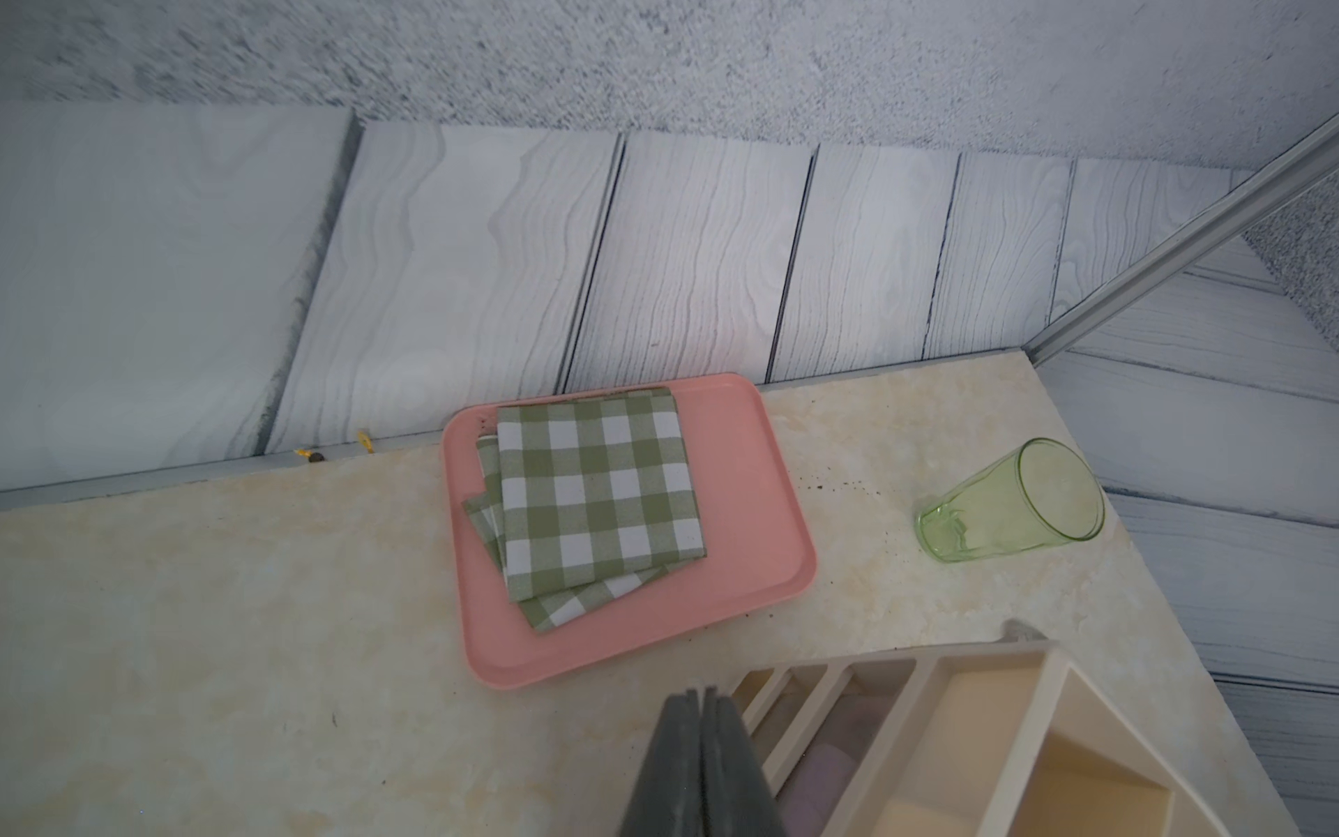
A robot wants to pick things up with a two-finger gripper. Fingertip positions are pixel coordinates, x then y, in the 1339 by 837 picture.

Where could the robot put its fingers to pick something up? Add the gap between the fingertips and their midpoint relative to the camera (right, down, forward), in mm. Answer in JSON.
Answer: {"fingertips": [[997, 451], [1054, 555]], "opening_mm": 90, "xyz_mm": [294, 47, 406]}

